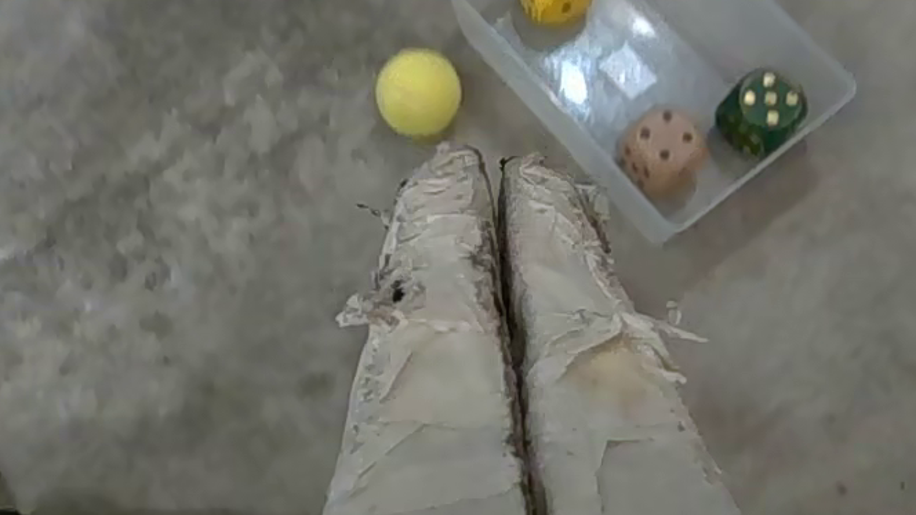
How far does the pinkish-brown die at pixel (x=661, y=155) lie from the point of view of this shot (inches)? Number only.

25.4

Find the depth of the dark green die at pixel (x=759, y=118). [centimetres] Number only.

64.8

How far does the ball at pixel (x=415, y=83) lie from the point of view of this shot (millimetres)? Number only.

671

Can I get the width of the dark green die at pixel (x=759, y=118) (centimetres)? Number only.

6.2

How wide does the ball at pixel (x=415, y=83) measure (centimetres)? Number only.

6.6

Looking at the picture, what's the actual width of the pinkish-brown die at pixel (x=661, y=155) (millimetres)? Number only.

61

